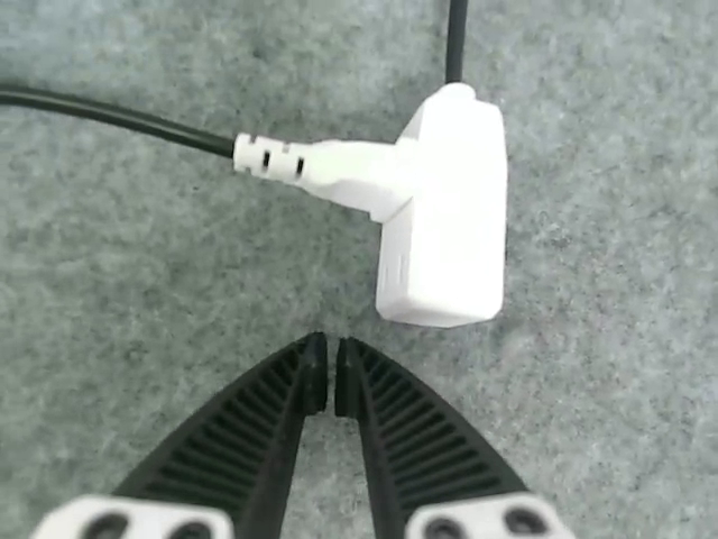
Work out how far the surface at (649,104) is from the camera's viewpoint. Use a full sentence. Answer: Measured from the camera, the surface at (649,104) is 155 millimetres away.
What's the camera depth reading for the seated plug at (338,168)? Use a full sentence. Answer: The picture puts the seated plug at (338,168) at a depth of 109 millimetres.
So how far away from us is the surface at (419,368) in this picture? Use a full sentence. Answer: The z-distance from the camera to the surface at (419,368) is 132 millimetres.
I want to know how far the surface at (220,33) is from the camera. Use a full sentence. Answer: The picture puts the surface at (220,33) at a depth of 131 millimetres.
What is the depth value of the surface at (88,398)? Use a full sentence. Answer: The scene depth at the surface at (88,398) is 115 millimetres.
